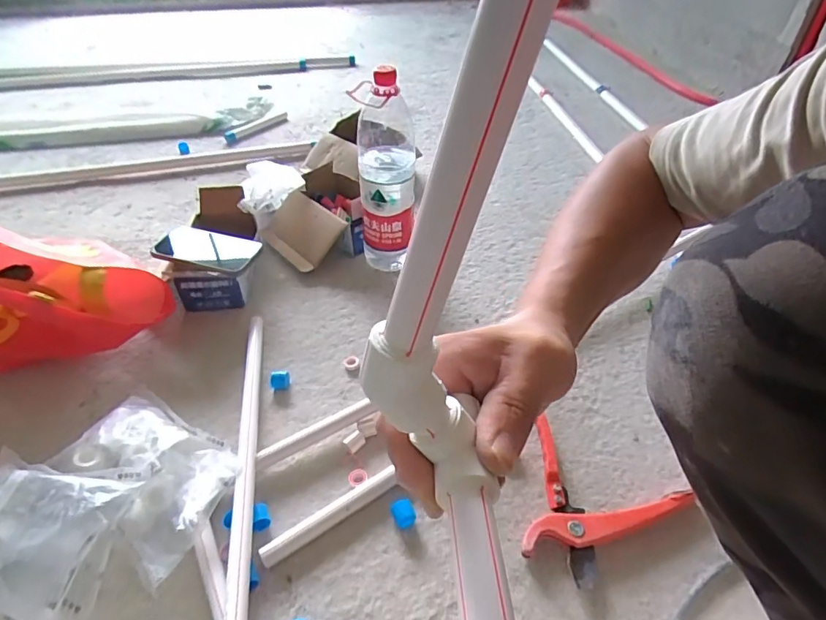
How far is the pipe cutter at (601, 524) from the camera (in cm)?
53.9
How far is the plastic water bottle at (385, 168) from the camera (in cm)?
78.1
